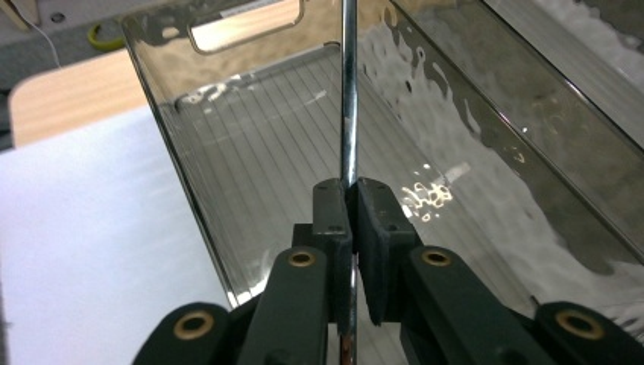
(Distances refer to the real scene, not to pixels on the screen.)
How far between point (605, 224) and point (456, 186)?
0.287 ft

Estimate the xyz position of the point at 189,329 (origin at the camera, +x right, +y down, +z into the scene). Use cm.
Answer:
(-2.3, 2.5, 5.6)

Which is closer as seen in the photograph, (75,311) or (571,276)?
(571,276)

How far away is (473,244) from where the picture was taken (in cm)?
21.0

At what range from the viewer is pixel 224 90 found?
0.263m

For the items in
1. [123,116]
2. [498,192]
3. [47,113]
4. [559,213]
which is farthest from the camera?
[47,113]

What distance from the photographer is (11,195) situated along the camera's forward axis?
0.722 ft

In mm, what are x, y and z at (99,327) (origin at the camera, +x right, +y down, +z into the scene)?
(-126, 82, 185)

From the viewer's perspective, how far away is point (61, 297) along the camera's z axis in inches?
7.55

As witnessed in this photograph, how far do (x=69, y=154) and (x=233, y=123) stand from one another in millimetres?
118

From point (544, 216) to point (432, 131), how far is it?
3.32 inches

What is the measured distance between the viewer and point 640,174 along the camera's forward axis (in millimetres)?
158

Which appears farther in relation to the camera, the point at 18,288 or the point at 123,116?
the point at 123,116

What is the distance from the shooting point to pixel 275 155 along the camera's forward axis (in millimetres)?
237

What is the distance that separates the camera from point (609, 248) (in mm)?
141

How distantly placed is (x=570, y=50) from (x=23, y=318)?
451 millimetres

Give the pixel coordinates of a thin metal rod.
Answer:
(347,92)

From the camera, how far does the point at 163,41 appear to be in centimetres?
22.0
